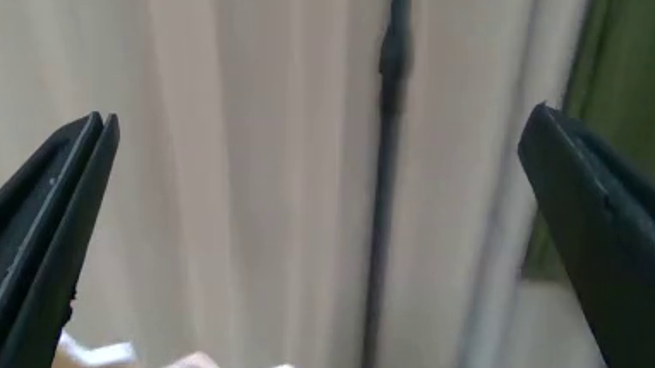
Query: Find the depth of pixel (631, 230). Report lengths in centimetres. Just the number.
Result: 12.0
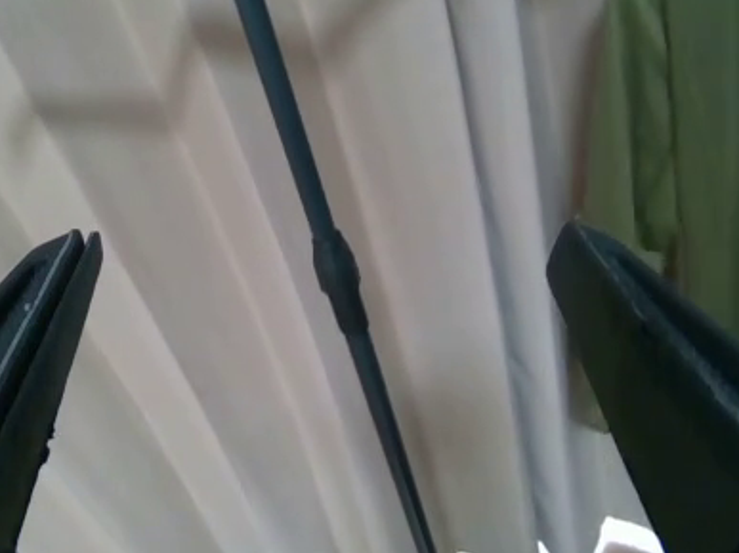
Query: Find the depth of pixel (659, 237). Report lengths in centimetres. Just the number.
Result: 66.5
